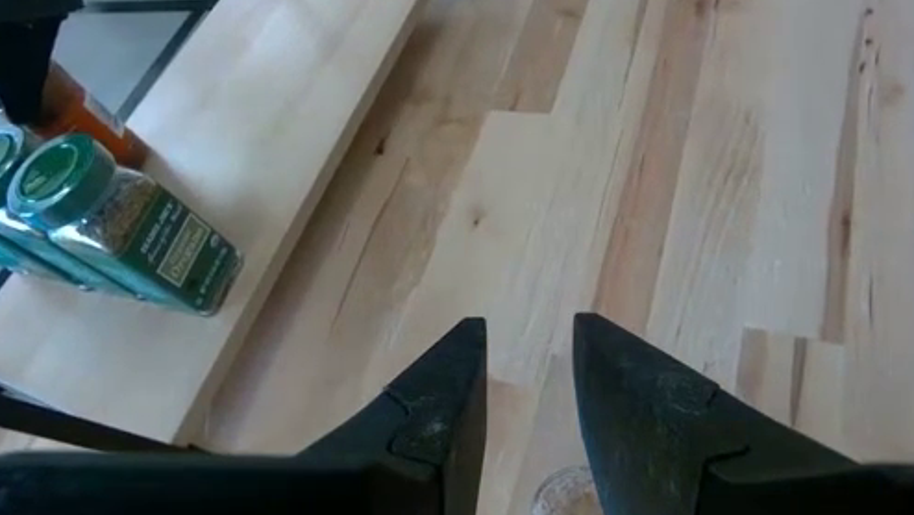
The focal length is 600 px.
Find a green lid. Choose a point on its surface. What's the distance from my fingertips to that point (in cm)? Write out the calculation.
Where the fingertips would meet: pixel (524, 345), depth ≈ 11.0 cm
Green lid: pixel (63, 176), depth ≈ 25.2 cm
Forward = object depth − fingertip depth = 25.2 − 11.0 = 14.2 cm
Right of the fingertips ≈ -18.2 cm
Down from the fingertips ≈ -4.6 cm
Total distance = √(forward² + right² + down²) = √(14.2² + (-18.2)² + (-4.6)²) = 23.5 cm
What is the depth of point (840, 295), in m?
0.285
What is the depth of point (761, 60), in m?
0.371
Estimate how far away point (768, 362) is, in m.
0.279
